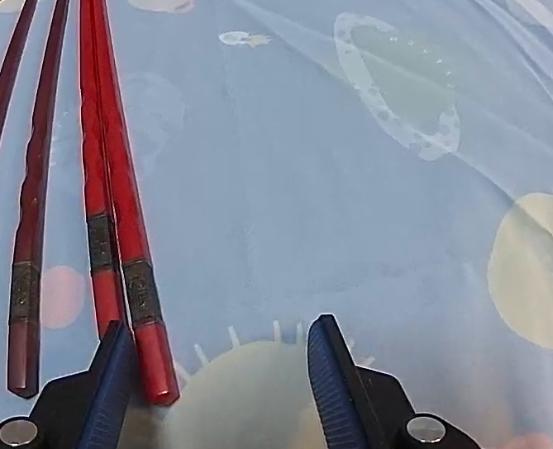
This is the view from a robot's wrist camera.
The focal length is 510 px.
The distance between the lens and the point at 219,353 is 12.7 centimetres.
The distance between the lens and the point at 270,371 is 12.4 centimetres.
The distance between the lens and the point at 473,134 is 15.5 centimetres.
